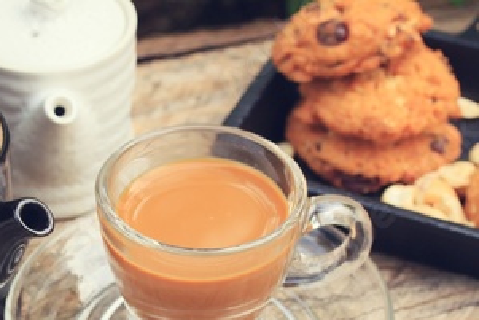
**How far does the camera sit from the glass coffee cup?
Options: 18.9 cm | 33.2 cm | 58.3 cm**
58.3 cm

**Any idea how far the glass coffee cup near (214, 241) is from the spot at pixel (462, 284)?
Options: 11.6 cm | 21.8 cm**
11.6 cm

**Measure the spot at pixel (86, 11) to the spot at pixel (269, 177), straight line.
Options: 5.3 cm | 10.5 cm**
10.5 cm

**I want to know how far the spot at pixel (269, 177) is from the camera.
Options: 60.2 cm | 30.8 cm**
60.2 cm

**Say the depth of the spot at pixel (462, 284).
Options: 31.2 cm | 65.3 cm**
65.3 cm

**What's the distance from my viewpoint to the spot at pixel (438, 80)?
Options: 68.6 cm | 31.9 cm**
68.6 cm

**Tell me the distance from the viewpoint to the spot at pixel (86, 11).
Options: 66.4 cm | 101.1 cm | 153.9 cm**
66.4 cm

